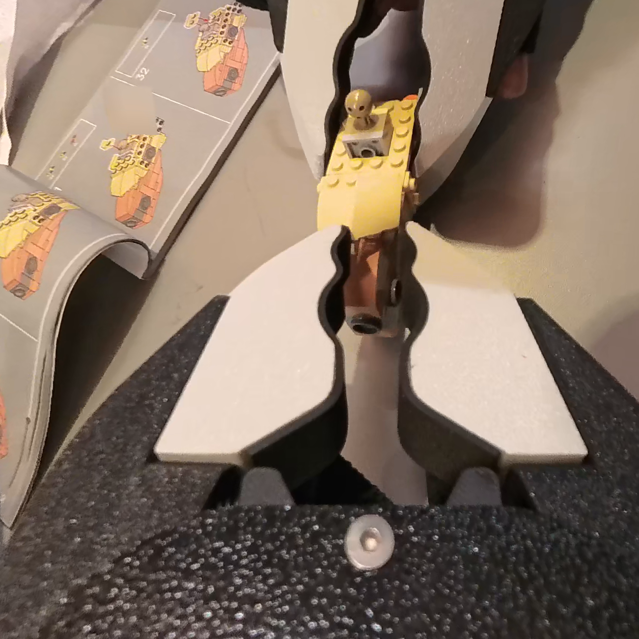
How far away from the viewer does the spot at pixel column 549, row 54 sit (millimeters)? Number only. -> 173
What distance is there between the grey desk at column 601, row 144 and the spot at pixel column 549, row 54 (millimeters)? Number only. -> 57
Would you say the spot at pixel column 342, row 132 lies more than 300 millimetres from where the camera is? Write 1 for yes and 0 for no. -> 0
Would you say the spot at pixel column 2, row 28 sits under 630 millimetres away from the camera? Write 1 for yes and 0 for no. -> 1
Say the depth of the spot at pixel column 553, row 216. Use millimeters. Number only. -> 162
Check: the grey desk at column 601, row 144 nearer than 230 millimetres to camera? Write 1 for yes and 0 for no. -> 1
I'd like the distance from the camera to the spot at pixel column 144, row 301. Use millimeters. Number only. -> 239
